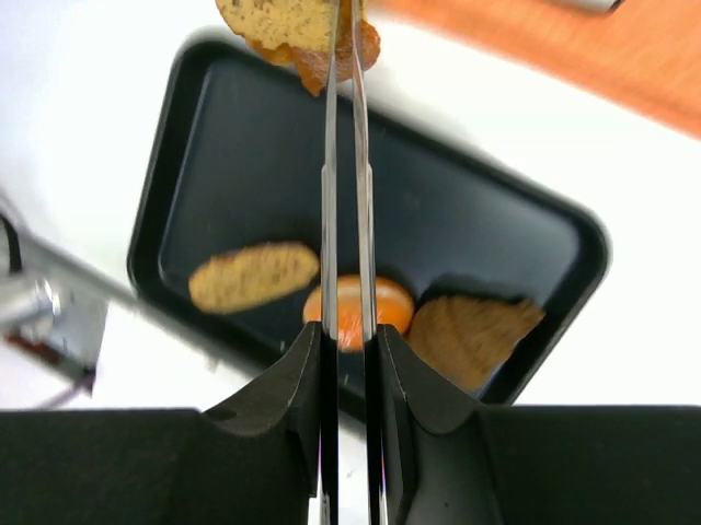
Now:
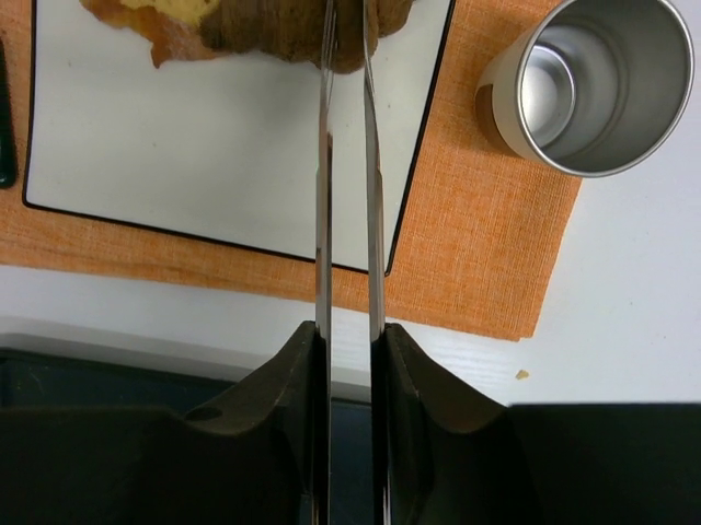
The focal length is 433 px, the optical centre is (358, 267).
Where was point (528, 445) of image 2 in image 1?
on the gripper
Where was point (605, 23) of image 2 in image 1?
out of view
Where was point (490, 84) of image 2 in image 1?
out of view
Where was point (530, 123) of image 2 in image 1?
out of view
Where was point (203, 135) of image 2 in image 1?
out of view
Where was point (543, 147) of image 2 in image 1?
out of view
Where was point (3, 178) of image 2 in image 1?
out of view
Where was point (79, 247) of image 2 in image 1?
out of view
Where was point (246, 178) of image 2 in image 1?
out of view
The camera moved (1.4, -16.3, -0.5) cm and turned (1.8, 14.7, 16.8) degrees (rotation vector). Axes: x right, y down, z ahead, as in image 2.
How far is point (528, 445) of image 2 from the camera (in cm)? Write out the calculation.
In image 1: it moves with the camera, so can't triangulate
Depth ≈ 3.4 cm
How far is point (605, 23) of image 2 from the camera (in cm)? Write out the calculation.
In image 1: out of view, so can't triangulate
Depth ≈ 19.9 cm
